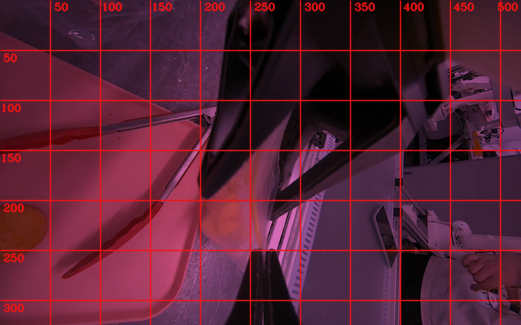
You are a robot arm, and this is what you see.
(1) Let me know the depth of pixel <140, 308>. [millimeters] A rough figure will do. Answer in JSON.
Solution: {"estimate_mm": 199}
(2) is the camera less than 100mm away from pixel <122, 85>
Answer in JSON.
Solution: {"estimate": false}
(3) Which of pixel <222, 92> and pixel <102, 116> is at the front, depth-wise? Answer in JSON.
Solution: {"estimate": "pixel <222, 92>"}
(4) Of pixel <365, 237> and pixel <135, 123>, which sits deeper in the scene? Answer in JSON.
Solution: {"estimate": "pixel <365, 237>"}
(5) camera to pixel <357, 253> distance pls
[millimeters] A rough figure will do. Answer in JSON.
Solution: {"estimate_mm": 469}
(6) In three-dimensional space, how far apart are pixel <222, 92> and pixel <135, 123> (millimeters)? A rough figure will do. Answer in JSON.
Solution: {"estimate_mm": 173}
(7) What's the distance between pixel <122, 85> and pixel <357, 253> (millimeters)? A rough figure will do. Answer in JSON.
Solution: {"estimate_mm": 579}
